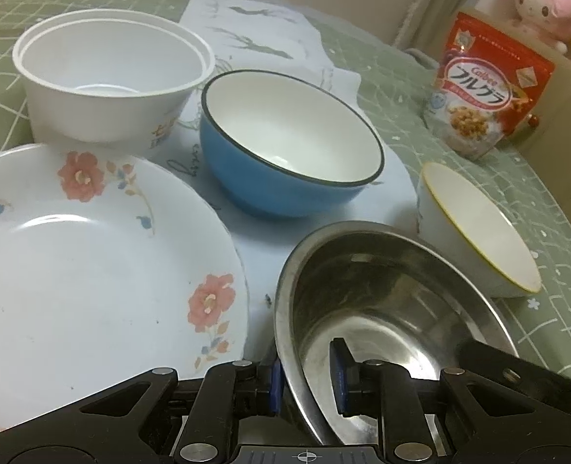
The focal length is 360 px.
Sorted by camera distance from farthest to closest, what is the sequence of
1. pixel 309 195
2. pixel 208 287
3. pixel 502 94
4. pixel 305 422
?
pixel 502 94 > pixel 309 195 > pixel 208 287 > pixel 305 422

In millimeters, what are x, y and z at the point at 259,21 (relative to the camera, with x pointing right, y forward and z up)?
(-59, 670, 439)

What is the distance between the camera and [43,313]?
0.15 m

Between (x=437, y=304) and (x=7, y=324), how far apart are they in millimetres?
239

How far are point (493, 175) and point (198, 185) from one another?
548 millimetres

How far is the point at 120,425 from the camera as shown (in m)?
0.06

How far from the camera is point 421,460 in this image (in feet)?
0.17

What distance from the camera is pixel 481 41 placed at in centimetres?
53.5

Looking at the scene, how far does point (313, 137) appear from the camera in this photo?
30.3 cm

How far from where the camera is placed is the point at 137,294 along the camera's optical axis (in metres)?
0.18

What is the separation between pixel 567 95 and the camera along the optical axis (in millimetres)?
651

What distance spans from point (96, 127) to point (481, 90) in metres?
0.62

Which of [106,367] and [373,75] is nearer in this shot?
[106,367]

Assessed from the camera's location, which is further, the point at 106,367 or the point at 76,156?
the point at 76,156

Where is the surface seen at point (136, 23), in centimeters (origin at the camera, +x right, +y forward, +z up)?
(-12.6, 25.3, 17.7)

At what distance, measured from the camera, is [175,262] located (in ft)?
0.65

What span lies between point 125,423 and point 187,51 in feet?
0.88

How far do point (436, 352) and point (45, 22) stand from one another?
1.174 ft

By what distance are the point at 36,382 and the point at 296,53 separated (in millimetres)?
619

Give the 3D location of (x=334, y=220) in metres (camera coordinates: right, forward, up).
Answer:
(0.039, 0.293, 0.009)

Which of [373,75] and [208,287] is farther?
[373,75]

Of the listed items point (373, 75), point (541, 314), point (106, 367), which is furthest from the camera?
point (373, 75)

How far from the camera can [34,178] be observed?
0.588 ft
